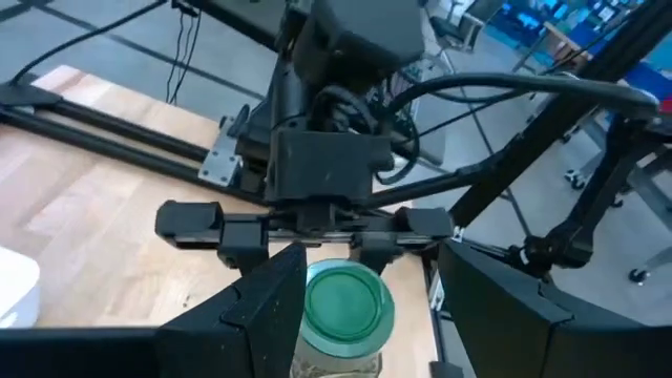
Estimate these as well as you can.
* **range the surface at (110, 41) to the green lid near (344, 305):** 103.8 in.
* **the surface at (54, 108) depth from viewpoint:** 20.7 in.
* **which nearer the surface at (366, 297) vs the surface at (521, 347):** The surface at (521, 347).
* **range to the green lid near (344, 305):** 5.3 in.
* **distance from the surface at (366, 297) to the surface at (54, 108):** 24.6 in.
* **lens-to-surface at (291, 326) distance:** 3.4 in.
